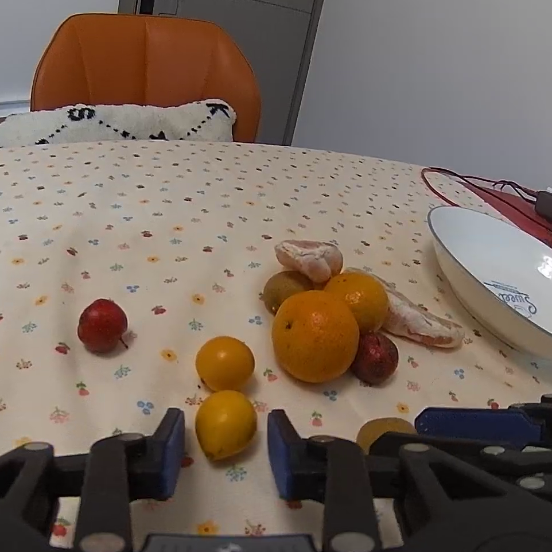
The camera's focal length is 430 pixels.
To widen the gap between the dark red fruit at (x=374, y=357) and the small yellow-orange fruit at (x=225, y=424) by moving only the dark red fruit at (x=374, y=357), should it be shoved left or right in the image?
Right
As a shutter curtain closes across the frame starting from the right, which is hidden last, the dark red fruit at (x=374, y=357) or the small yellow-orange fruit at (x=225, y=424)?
The small yellow-orange fruit
